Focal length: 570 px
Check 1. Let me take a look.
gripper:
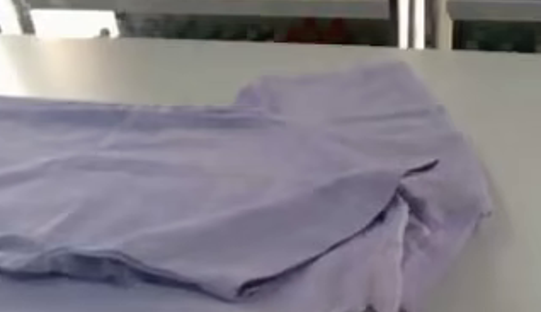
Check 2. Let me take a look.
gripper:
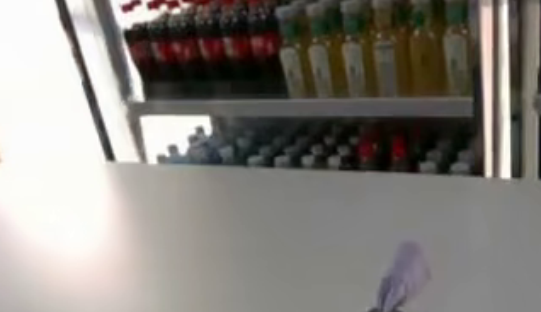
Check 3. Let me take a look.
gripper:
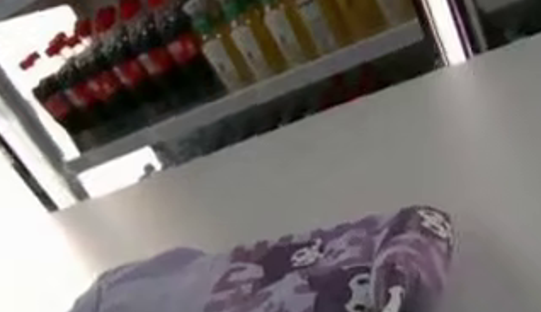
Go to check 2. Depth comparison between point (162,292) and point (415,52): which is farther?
Point (415,52).
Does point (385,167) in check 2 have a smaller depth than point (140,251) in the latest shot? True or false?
False.
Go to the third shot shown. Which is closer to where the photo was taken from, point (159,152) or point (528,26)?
Point (528,26).
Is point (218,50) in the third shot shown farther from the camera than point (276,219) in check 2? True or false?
True.
